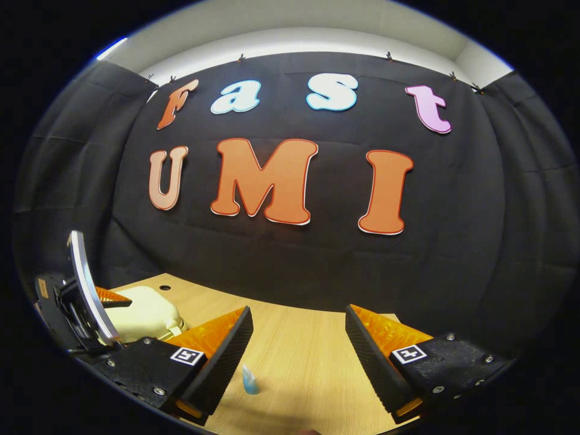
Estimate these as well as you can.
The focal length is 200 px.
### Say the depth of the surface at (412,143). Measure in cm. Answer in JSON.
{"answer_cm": 49.8}

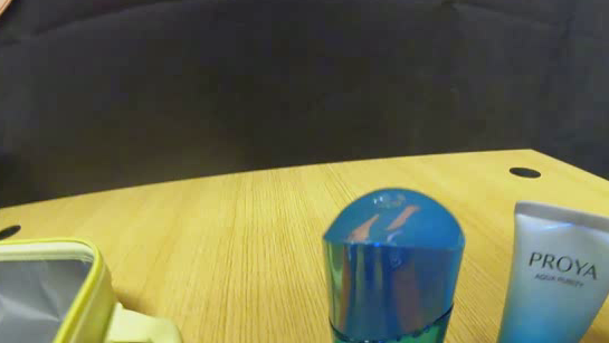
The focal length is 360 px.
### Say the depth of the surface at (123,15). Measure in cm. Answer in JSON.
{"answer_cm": 46.0}

